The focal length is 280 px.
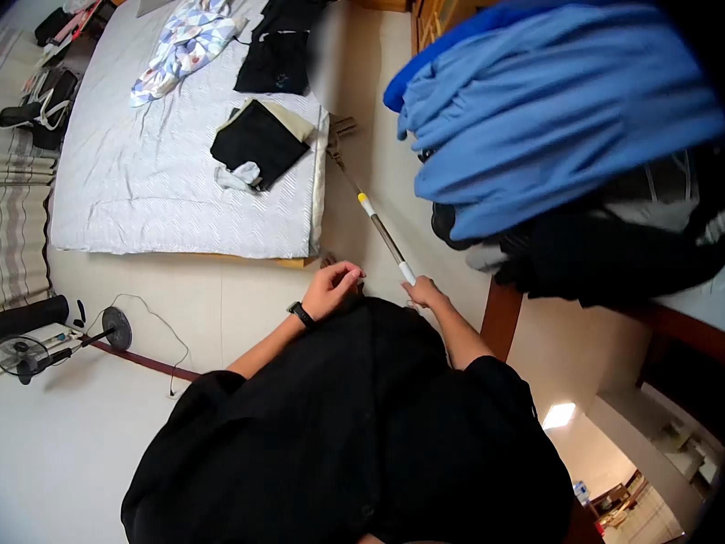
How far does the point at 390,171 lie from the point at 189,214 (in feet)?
3.245

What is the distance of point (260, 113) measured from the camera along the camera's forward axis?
0.835 meters

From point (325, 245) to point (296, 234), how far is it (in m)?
0.787

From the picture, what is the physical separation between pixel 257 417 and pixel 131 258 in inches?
72.36

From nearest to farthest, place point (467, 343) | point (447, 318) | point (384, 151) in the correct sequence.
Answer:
point (467, 343) → point (447, 318) → point (384, 151)

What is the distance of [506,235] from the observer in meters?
0.587

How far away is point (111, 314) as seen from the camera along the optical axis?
4.630 feet

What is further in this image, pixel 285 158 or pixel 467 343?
pixel 285 158

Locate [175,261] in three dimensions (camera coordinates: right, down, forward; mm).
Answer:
(-1109, -81, 1394)

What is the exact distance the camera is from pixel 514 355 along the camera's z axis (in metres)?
1.609

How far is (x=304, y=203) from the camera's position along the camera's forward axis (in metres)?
0.953

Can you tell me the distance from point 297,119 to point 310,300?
0.719 m

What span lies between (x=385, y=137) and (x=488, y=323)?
1.176 m

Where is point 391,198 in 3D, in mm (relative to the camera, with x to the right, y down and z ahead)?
(160, -395, 1466)

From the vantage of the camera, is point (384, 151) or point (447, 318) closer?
point (447, 318)

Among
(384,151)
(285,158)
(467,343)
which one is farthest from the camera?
(384,151)

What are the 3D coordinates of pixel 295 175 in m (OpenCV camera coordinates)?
(-0.234, -0.348, 0.938)

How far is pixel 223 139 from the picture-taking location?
0.861 meters

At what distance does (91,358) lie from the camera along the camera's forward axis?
3.685 feet

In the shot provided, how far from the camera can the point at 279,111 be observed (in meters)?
0.840

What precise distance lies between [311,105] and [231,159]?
36.5 centimetres

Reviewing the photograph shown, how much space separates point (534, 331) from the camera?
1.429m

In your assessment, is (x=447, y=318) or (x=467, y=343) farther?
(x=447, y=318)
